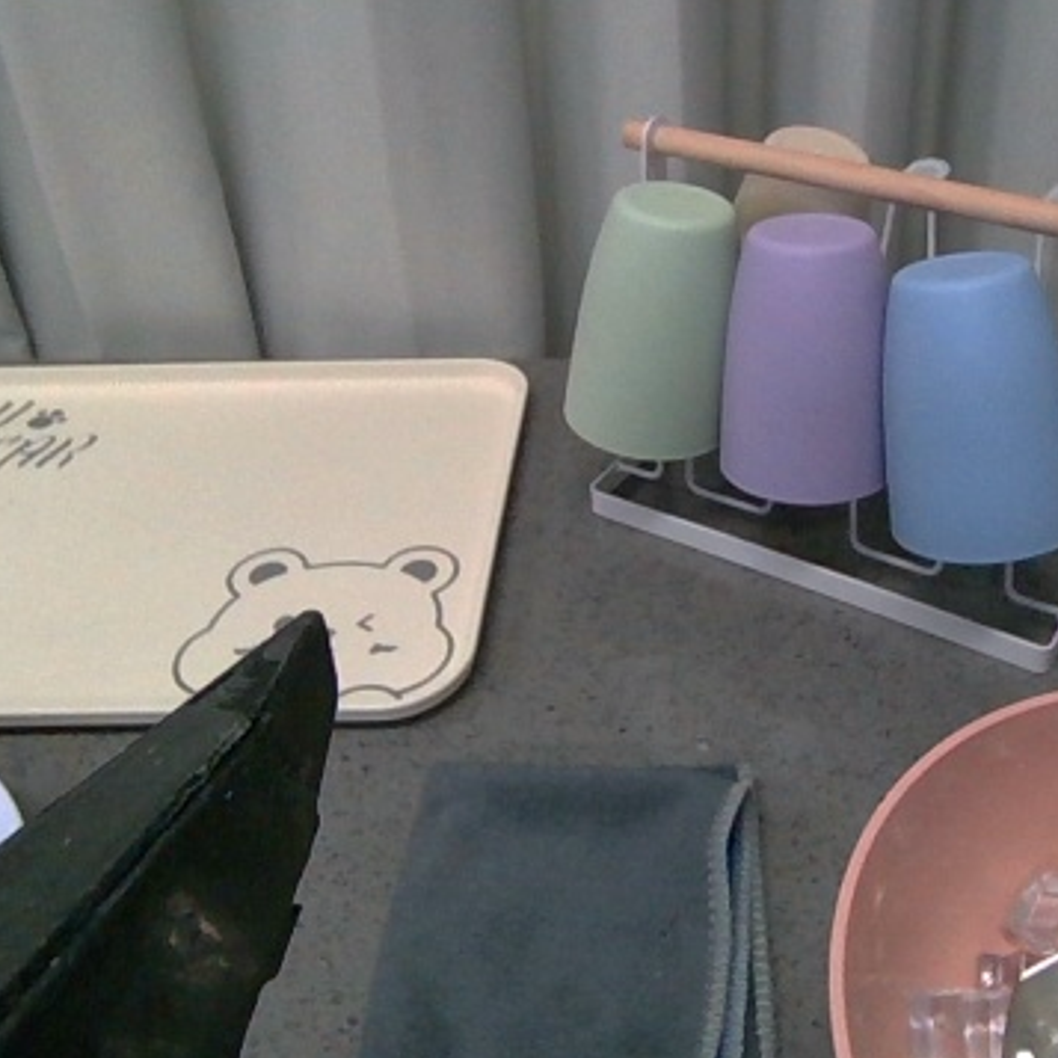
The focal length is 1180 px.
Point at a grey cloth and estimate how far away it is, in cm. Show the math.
Location: (573, 926)
Opposite edges: (389, 920), (763, 920)
Apparent size = 763 - 389 = 374 px
Real size ~ 12.5 cm
Depth = focal length * real size / apparent size = 1180 * 12.5 / 374 = 39.4 cm
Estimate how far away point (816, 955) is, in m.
0.383
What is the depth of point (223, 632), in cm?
51.9
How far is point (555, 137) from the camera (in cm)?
68.0
